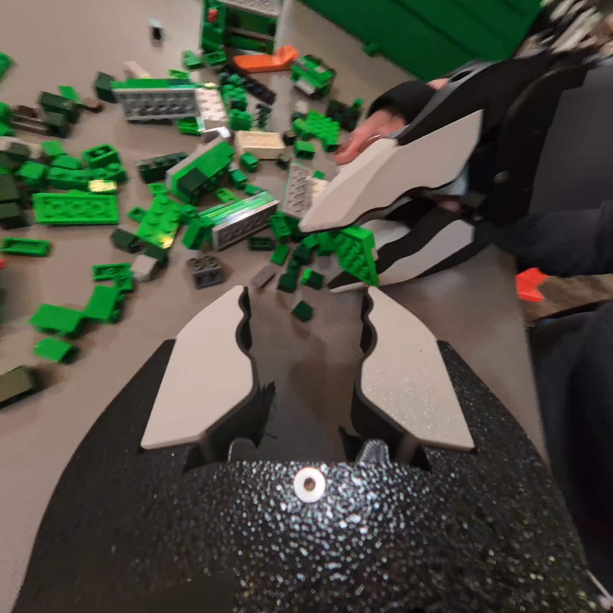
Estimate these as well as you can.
Operator: From the camera, how far is the grey table seen at (315, 371) (metres)? Just the number.
Robot: 0.152
Operator: Between the assembly seen at (356, 255) and the small dark green brick seen at (302, 311), which is further from where the shot was taken?
Robot: small dark green brick
Operator: Camera-to-pixel (190, 328) range (metres)? Just the number.
Robot: 0.097
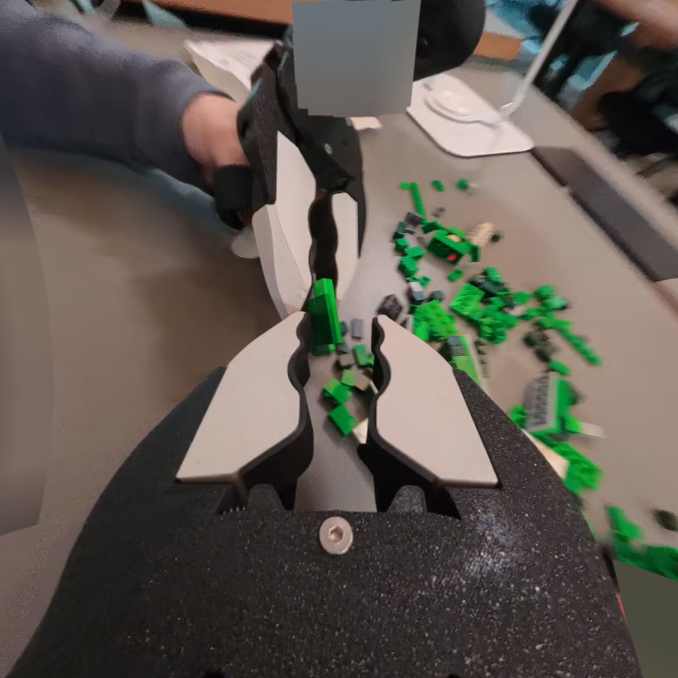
Operator: From the camera, how far is the table seen at (110, 330) (metres)? Just the number.
Robot: 0.176
Operator: Between pixel (436, 451) and the soft blue knit sleeve seen at (91, 110), which is further from where the shot was taken?
Robot: soft blue knit sleeve seen at (91, 110)
Operator: Camera-to-shiny metal screw seen at (335, 535) range (metres)? Just the number.
Robot: 0.052
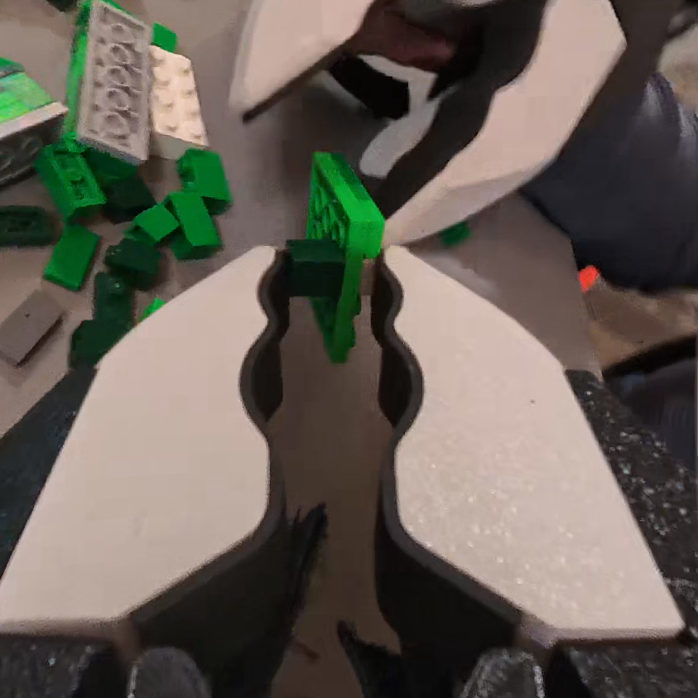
Operator: From the camera, how far is pixel (257, 504) (metres)? Just the number.
Robot: 0.076
Operator: Between the glossy green plastic plate seen at (339, 241) and pixel (448, 375), which is further from where the shot was taken?
Robot: glossy green plastic plate seen at (339, 241)
Operator: Camera-to-pixel (243, 565) range (metres)? Just the number.
Robot: 0.070
